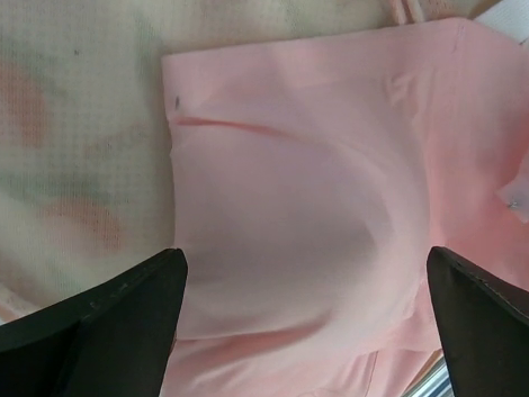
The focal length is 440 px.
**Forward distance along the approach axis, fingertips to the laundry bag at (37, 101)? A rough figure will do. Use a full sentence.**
The laundry bag at (37, 101) lies ahead of the gripper tips, along the gripper axis, by 3 centimeters.

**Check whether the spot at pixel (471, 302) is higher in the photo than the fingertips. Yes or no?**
No.

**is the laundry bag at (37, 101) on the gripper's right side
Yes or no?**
No.

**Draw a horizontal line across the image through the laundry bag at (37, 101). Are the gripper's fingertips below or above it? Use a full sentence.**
In the image, the gripper's fingertips are below the laundry bag at (37, 101).

